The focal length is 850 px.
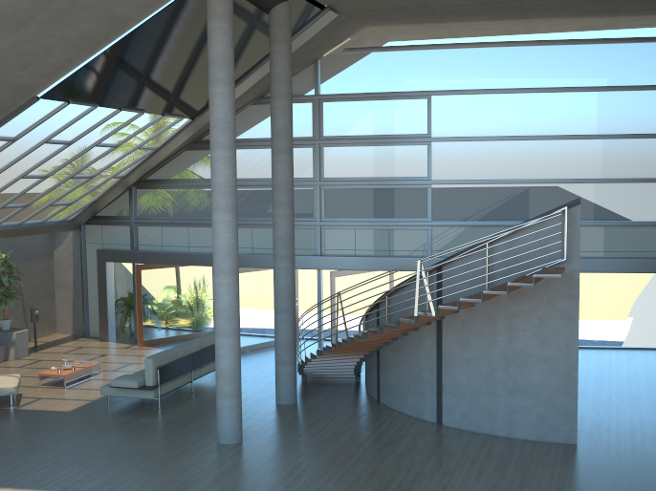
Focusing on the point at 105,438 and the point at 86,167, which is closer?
the point at 105,438

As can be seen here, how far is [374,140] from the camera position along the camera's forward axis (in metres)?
18.1

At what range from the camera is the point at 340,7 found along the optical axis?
15.8 metres

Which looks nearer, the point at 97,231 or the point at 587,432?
the point at 587,432

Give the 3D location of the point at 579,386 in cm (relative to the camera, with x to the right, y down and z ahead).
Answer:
(475, 266, 1581)

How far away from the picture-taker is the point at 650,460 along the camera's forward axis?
11.6 metres

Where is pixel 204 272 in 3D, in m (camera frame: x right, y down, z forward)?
(-3.10, 0.69, 21.39)

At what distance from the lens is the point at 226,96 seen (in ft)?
40.4

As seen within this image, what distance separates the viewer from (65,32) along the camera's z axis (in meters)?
11.8

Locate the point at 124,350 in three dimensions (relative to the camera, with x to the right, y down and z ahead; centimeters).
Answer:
(-475, 245, 1997)

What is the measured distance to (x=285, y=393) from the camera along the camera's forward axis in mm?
14866

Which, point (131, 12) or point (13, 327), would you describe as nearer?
point (131, 12)

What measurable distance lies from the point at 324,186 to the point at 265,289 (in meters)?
3.03

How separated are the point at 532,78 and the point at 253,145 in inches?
244

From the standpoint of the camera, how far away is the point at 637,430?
13.0 meters

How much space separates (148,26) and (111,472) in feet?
21.2

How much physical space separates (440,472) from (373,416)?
287 centimetres

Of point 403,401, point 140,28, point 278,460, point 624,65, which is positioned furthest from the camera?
point 624,65

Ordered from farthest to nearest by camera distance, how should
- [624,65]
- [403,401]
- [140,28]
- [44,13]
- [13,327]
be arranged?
[13,327] → [624,65] → [403,401] → [140,28] → [44,13]

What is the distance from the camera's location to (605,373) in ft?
55.1

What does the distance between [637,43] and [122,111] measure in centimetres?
1019

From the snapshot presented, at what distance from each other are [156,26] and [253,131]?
20.7 ft

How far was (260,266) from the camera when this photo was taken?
1892cm
